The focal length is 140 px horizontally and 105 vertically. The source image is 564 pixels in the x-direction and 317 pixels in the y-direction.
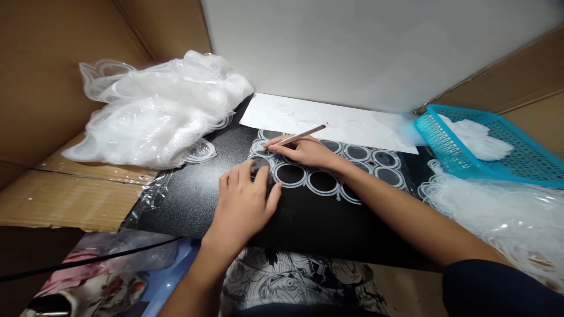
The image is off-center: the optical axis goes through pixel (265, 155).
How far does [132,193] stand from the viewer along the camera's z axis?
9.52 inches

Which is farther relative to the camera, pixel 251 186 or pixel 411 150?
pixel 411 150

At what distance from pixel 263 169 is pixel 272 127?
0.596ft

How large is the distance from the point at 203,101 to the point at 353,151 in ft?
1.245

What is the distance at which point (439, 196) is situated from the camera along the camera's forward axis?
29.1cm

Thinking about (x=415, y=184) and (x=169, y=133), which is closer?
(x=169, y=133)

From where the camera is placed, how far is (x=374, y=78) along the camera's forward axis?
40.6cm

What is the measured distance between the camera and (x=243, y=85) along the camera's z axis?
0.376 meters

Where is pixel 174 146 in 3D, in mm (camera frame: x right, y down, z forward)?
(-169, -23, 255)

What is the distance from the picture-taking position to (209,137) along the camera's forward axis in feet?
1.076

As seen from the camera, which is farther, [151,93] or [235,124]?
[235,124]

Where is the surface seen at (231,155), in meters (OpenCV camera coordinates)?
(-0.075, -0.001, 0.307)

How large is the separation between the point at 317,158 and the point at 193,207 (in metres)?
0.250

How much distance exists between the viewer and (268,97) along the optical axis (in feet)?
1.400

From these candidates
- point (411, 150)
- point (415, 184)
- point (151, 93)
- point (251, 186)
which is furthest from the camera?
point (411, 150)

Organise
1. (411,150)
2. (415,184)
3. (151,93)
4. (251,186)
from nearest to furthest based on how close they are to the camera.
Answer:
(251,186), (151,93), (415,184), (411,150)

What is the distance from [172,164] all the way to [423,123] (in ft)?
2.116

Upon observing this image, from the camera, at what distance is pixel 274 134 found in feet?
1.147

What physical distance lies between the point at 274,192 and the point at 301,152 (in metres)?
0.106

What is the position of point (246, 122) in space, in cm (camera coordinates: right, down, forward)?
(-4.9, -11.5, 35.6)

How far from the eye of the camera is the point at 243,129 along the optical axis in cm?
34.9

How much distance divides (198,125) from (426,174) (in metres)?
0.547

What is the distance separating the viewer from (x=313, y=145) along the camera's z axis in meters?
0.249
